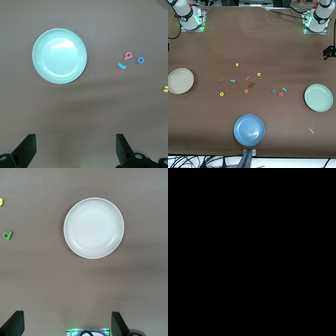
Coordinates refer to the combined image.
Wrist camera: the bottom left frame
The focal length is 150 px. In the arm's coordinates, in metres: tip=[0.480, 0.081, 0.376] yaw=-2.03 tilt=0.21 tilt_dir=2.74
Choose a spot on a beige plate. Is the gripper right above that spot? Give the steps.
Beige plate: pixel (94, 228)
Where the gripper would land: (73, 244)
Error right in the image ≈ 0.071 m
Error up in the image ≈ 0.052 m
Image right, in the arm's axes = (cos(yaw), sin(yaw)) = (cos(-2.03), sin(-2.03)) = (-0.443, -0.896)
Image up, in the arm's axes = (-sin(yaw), cos(yaw)) = (0.896, -0.443)
Move = error right * image right + error up * image up = 0.071 * (-0.443, -0.896) + 0.052 * (0.896, -0.443) = (0.015, -0.087) m
New position = tip + move = (0.480, 0.081) + (0.015, -0.087) = (0.495, -0.006) m
Distance to move = sqrt(0.015^2 + (-0.087)^2) = 0.088 m
Lined up (within 0.02 m)? 0.088 >= 0.02, so no
